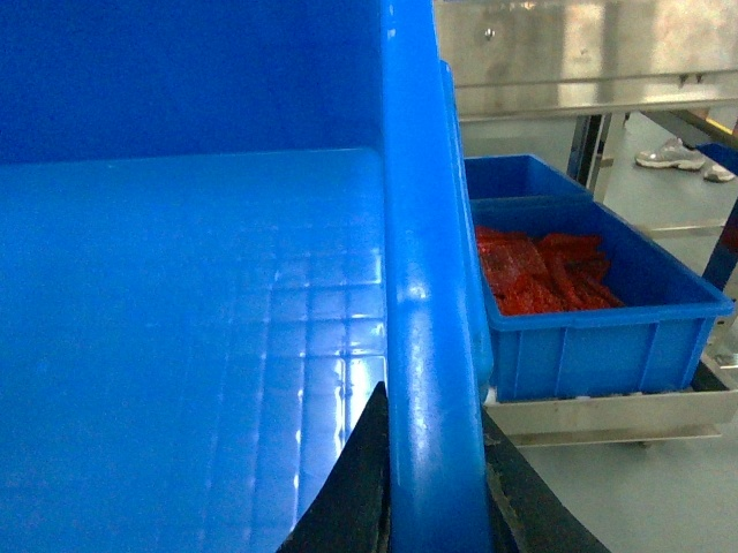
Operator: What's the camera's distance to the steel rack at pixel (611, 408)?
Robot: From the viewpoint of this photo, the steel rack at pixel (611, 408) is 78.1 cm away.
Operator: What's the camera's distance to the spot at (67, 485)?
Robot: From the viewpoint of this photo, the spot at (67, 485) is 22.7 cm away.
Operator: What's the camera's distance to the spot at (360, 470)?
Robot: From the viewpoint of this photo, the spot at (360, 470) is 7.1 cm away.
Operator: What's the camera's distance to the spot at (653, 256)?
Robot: From the viewpoint of this photo, the spot at (653, 256) is 82.9 cm away.
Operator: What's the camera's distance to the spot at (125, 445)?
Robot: From the viewpoint of this photo, the spot at (125, 445) is 23.3 cm away.
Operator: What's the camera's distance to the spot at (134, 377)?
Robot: From the viewpoint of this photo, the spot at (134, 377) is 25.0 cm away.
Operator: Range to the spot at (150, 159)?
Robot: The spot at (150, 159) appears at a camera distance of 30.8 cm.
